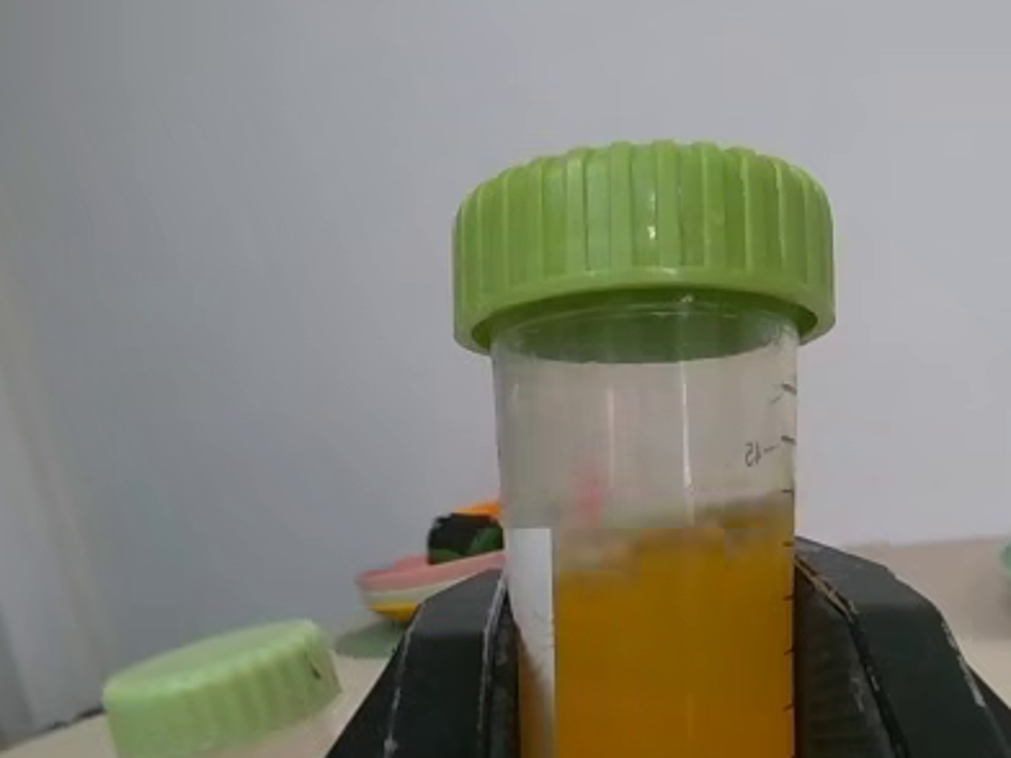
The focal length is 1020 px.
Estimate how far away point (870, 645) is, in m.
0.07
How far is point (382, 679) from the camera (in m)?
0.07
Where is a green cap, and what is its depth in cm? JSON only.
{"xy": [615, 217], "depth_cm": 7.3}
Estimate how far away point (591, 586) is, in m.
0.08
